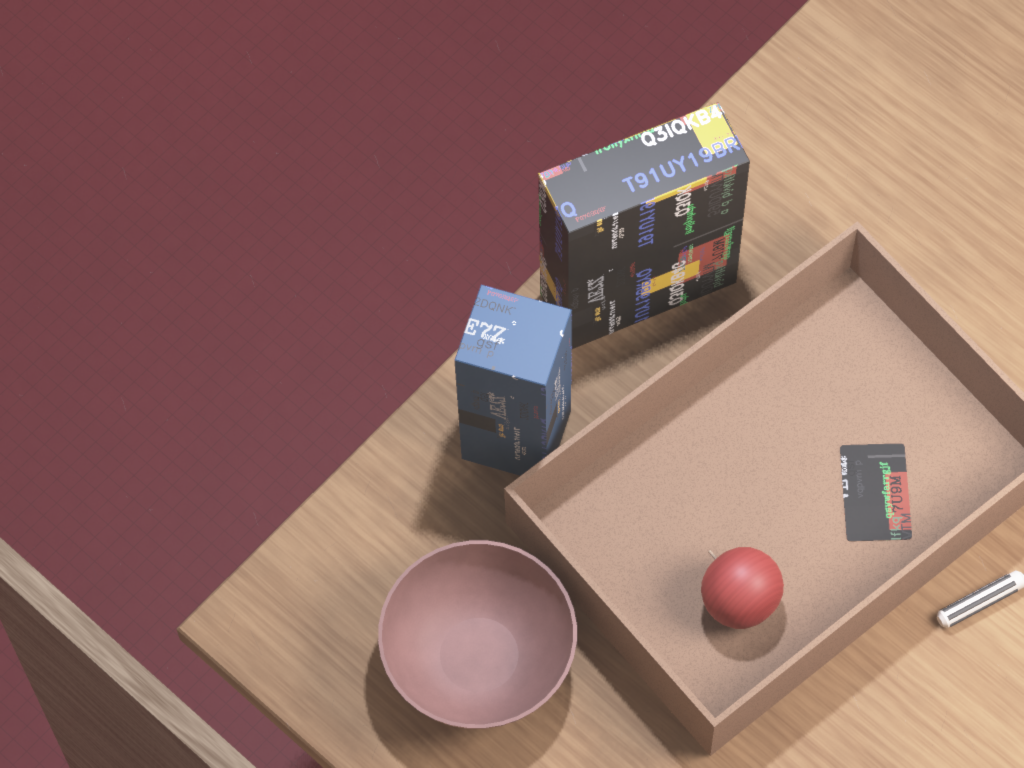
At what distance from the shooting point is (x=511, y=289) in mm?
3422

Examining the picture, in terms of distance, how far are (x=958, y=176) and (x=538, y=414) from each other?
0.48 meters

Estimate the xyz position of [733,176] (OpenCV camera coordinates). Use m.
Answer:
(0.176, -0.165, 2.541)

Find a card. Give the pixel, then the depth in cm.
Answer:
(875, 492), 264.4 cm

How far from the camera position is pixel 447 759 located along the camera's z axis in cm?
255.9

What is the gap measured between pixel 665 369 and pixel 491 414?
157 mm

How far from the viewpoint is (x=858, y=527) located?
263.2cm

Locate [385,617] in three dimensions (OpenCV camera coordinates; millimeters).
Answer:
(-101, 187, 2553)

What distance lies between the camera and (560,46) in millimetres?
3544

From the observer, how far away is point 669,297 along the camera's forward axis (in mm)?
2696

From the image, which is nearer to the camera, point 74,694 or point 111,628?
point 74,694

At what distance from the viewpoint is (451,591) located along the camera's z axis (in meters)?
2.60

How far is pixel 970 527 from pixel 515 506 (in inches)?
14.43

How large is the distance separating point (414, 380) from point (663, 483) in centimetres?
76.9

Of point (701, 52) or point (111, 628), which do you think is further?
point (701, 52)

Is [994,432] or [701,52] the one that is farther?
[701,52]

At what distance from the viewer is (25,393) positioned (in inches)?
133.09

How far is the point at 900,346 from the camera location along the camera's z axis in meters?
2.70
